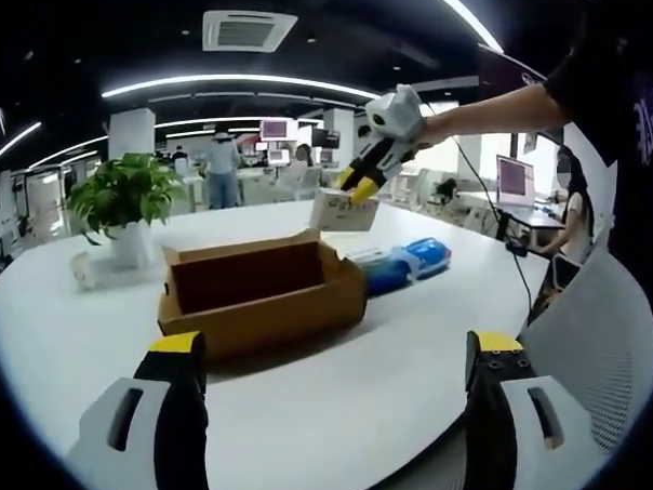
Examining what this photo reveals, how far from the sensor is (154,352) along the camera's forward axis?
7.3 cm

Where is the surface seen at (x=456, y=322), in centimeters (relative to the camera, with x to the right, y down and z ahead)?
(22.4, 13.7, 33.5)

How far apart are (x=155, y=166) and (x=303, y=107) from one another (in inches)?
265.00

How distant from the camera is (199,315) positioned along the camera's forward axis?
220mm

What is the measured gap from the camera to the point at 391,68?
11.170ft

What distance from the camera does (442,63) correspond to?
108.88 inches

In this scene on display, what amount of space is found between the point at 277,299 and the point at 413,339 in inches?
8.34

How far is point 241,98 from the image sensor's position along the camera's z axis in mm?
4718

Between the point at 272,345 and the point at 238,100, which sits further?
the point at 238,100

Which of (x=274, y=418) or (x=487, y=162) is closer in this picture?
(x=274, y=418)

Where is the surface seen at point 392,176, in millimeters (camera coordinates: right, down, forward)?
(103, -105, 335)

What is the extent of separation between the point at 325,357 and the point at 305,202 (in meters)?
1.00

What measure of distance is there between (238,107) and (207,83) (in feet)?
5.66

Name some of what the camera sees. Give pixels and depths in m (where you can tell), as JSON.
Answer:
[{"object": "pack", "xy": [343, 211], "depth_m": 0.356}, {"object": "brown cardboard shoe box", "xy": [261, 298]}, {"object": "small cup", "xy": [83, 269]}, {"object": "white table", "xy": [410, 354], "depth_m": 0.283}, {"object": "potted plant", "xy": [123, 201]}]

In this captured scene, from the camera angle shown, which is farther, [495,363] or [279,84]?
[279,84]

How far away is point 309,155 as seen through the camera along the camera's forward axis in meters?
2.93

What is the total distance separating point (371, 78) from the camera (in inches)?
156.30

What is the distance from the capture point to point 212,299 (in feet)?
1.20
